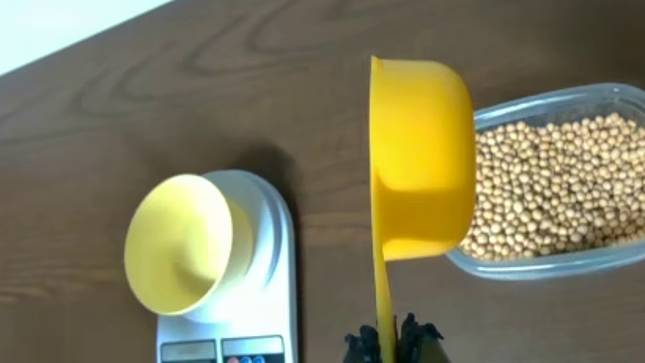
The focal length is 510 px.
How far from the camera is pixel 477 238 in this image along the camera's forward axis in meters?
0.336

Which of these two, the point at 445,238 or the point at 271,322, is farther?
the point at 271,322

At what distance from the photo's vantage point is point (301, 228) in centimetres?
48.8

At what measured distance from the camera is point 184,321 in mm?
499

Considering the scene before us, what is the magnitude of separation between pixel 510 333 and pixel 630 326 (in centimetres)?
8.3

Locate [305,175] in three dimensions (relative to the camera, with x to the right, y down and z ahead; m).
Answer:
(-0.014, -0.006, 0.502)

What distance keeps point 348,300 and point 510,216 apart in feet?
0.568

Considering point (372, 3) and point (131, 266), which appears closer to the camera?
point (131, 266)

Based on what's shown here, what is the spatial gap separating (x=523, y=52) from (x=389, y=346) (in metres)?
0.400

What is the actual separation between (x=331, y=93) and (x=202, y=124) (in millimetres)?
163

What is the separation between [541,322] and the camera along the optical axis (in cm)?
36.2

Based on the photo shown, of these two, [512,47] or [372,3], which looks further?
[372,3]

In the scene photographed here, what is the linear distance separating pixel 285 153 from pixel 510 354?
28.2 centimetres

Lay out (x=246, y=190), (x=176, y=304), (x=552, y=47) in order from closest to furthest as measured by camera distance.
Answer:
(x=552, y=47) < (x=176, y=304) < (x=246, y=190)

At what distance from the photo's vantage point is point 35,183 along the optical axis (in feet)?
2.340

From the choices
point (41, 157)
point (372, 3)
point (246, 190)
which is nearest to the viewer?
point (246, 190)

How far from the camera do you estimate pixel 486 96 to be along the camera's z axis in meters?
0.430

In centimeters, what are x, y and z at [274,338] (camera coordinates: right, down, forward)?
(-4.0, 13.7, 44.8)

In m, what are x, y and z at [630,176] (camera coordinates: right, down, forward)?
(0.206, -0.003, 0.320)

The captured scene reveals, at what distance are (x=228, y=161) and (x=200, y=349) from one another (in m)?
0.192

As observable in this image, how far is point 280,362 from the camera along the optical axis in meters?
0.441

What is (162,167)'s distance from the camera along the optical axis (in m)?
0.603

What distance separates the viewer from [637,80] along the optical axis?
1.217ft
